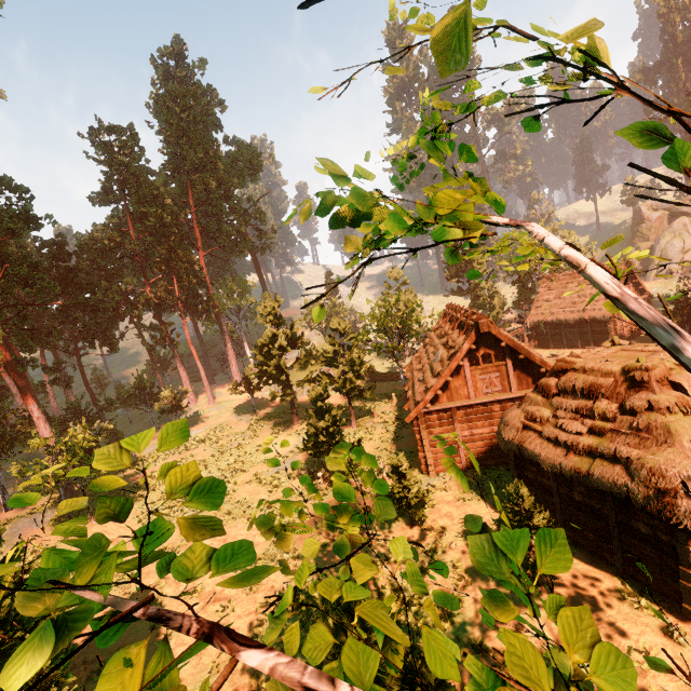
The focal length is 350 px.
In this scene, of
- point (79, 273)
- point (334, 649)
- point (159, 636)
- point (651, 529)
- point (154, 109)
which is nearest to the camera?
point (334, 649)

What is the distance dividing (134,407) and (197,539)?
1723 inches

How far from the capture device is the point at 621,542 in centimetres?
1095

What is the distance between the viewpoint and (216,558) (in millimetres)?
2295

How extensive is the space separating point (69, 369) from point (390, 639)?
94023 millimetres

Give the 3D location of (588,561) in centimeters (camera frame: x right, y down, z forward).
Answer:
(837, 744, 1188)

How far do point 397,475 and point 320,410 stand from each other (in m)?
6.93

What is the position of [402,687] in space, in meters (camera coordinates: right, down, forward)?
(0.93, 5.60, 5.66)

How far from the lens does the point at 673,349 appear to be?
204cm

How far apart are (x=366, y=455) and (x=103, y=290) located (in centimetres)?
4723

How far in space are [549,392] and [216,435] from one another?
96.3 feet

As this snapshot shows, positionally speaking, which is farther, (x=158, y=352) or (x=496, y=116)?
(x=496, y=116)

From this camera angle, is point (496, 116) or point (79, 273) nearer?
point (79, 273)

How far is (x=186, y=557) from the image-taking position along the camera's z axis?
2.31 m

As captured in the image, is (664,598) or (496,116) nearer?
(664,598)

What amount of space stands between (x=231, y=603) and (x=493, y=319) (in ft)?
134

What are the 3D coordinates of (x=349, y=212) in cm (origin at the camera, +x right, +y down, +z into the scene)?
(4, -141, 365)

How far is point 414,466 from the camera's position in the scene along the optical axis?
20234 millimetres

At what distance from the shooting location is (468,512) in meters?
15.7

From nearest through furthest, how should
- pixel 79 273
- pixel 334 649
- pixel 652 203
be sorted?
pixel 334 649, pixel 79 273, pixel 652 203

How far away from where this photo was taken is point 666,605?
9.95 m

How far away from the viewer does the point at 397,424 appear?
2662 centimetres

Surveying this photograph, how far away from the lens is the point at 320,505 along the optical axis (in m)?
4.62
